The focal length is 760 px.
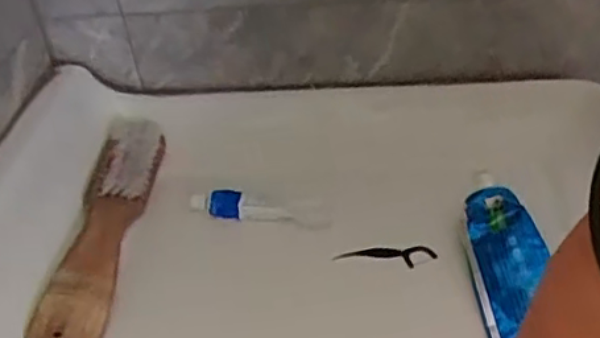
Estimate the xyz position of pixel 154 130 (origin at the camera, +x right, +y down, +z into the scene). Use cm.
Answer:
(-11.3, -3.1, 60.7)

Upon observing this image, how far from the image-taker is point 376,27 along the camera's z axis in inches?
23.91

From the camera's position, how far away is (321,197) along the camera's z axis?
57.3cm

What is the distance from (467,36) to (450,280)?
20.5cm

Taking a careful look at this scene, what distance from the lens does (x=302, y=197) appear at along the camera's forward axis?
1.895 feet

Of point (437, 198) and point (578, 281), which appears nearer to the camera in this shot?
point (578, 281)

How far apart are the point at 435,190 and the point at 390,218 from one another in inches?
1.61

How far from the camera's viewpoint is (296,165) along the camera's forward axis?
1.924ft

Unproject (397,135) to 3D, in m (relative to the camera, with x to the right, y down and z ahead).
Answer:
(0.076, -0.026, 0.585)

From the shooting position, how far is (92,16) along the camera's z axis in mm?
587

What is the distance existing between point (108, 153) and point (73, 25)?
10.2 cm

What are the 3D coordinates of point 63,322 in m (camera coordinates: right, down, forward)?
(-0.146, 0.095, 0.488)

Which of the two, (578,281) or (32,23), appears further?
(32,23)

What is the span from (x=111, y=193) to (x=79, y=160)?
75 mm

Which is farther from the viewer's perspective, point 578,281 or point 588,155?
point 588,155

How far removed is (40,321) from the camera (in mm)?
484

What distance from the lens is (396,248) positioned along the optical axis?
0.542 meters

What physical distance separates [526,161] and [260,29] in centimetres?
23.2

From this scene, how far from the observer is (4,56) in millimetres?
545

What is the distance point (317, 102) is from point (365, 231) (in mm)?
123

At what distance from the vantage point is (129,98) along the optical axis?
0.623 m
